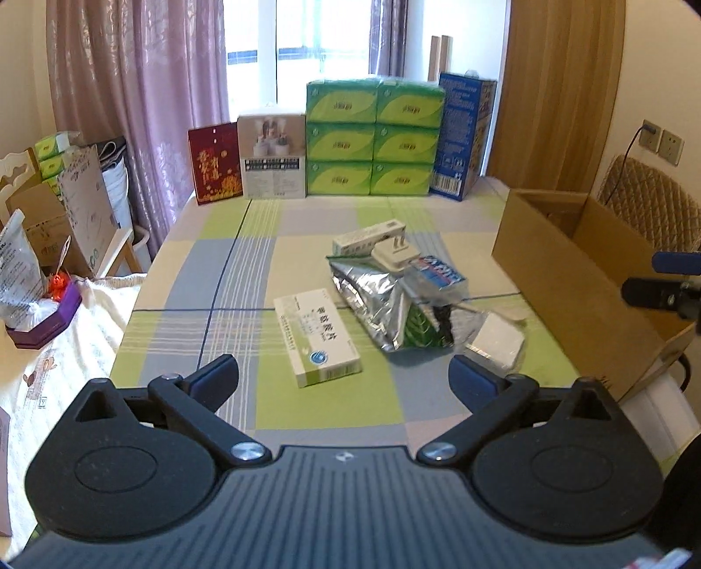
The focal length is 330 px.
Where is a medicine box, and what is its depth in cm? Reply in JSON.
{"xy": [318, 339], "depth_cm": 34.9}
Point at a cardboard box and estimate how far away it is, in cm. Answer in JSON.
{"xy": [583, 280], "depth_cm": 32.1}
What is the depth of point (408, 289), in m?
0.458
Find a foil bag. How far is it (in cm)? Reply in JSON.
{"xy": [373, 302], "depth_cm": 39.5}
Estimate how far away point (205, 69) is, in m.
1.144
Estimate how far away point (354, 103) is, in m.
0.538
